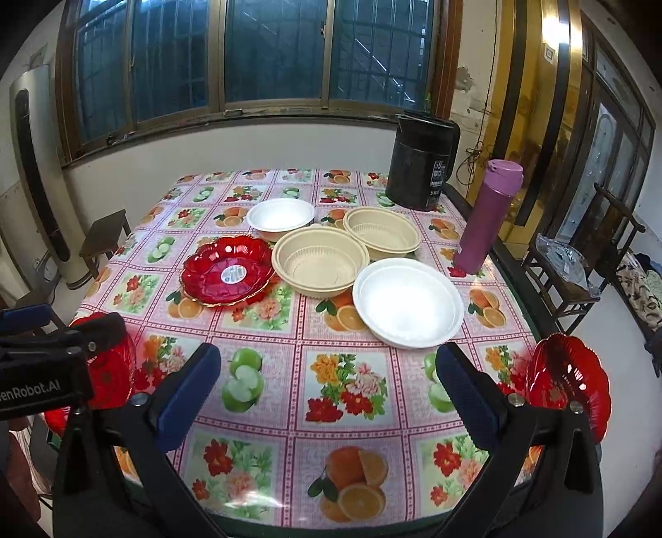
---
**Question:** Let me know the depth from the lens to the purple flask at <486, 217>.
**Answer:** About 14.2 inches.

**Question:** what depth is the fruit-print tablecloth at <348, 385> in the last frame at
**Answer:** About 10.9 inches.

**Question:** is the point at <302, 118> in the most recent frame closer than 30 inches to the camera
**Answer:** No.

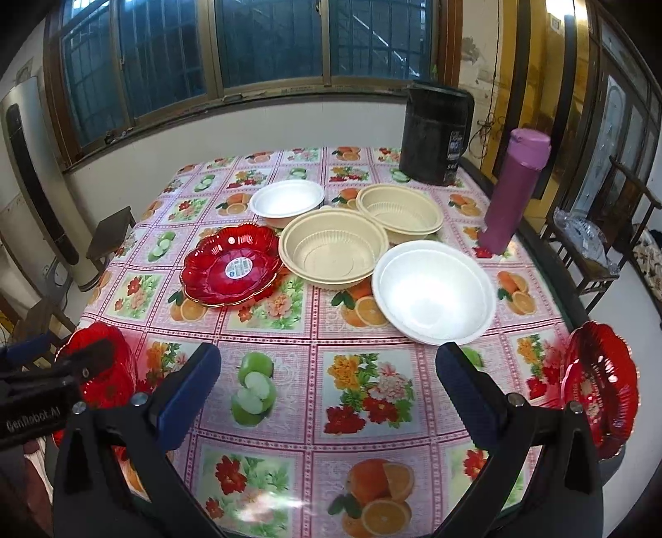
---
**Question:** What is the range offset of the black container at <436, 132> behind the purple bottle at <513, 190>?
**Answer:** About 6.0 inches.

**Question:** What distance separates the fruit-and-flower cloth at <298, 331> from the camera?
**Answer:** About 11.6 inches.

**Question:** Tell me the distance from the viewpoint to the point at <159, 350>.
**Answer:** About 10.7 inches.

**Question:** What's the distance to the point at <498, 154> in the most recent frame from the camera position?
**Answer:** About 45.3 inches.

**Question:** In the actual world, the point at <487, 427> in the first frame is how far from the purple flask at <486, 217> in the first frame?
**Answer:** About 15.6 inches.

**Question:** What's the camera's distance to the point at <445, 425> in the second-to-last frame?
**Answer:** About 9.2 inches.

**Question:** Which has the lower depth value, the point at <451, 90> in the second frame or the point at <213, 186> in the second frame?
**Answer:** The point at <451, 90> in the second frame.

